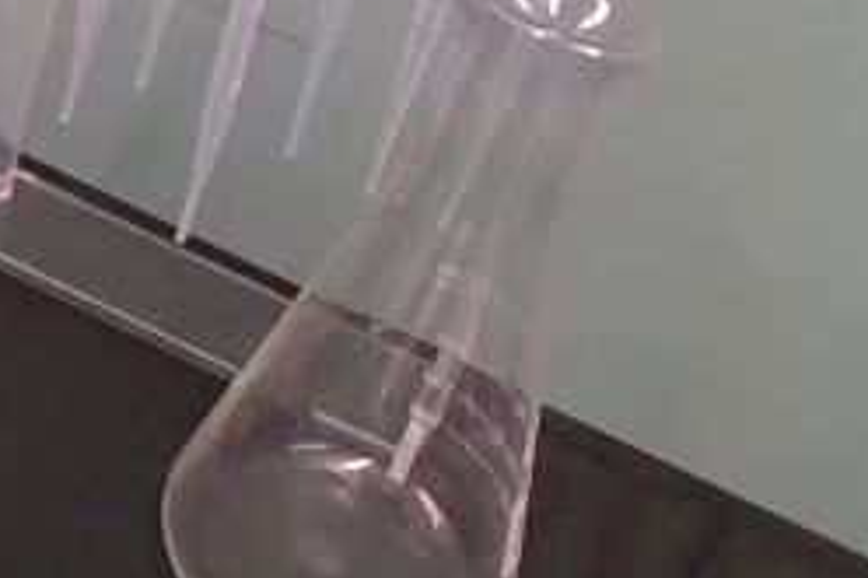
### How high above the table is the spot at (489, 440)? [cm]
Relative to the table, the height of the spot at (489, 440) is 5.7 centimeters.

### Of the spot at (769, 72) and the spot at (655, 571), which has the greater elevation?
Of the spot at (769, 72) and the spot at (655, 571), the spot at (769, 72) is higher.

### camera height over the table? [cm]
The camera is 22.7 centimeters above the table.

